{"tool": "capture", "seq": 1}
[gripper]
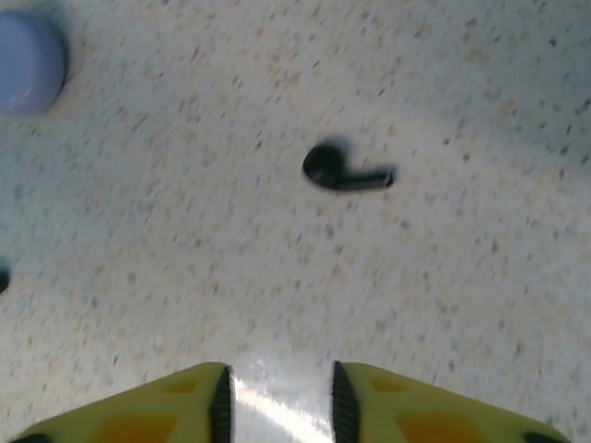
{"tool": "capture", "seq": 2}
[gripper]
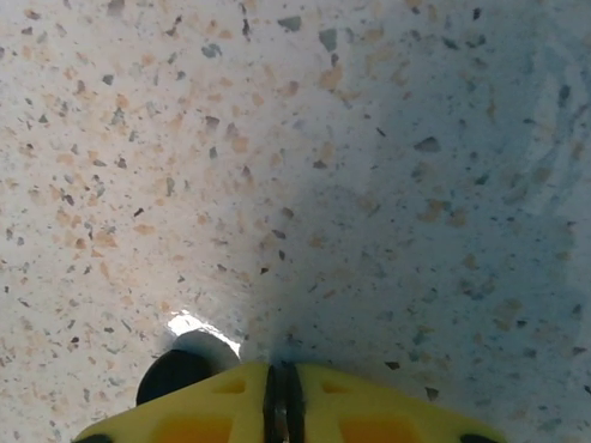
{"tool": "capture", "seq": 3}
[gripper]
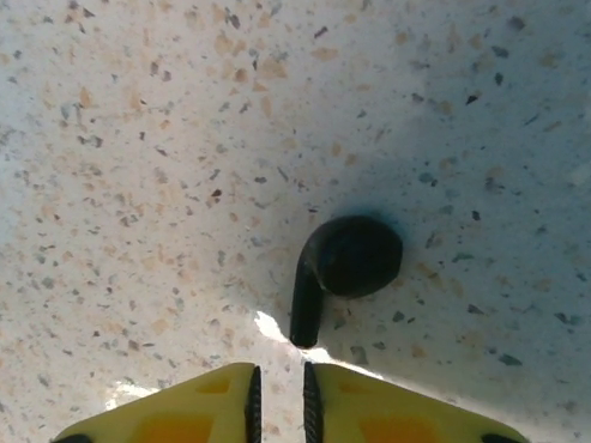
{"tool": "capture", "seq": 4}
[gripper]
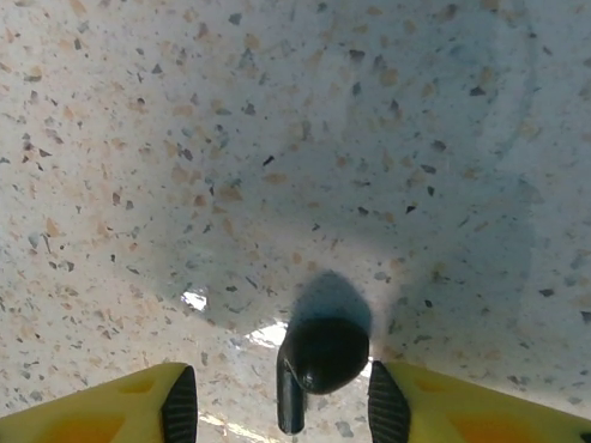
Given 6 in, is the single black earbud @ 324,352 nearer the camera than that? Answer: yes
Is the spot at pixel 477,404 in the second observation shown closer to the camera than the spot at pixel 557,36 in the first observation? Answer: yes
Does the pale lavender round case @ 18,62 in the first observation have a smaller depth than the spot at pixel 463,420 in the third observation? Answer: no
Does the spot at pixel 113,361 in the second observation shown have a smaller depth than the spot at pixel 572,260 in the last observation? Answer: no
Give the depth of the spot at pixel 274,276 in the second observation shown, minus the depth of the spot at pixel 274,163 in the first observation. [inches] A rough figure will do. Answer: -4 in
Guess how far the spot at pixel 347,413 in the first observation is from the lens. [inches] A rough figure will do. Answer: approximately 3 in
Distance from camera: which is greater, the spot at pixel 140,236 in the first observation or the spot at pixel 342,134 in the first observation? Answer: the spot at pixel 140,236 in the first observation
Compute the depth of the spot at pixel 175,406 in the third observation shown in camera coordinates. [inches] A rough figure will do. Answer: approximately 3 in
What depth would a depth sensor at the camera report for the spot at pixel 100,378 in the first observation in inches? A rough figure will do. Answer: approximately 9 in
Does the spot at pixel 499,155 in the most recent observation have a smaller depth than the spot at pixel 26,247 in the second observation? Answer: yes
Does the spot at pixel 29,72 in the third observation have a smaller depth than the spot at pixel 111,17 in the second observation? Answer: no
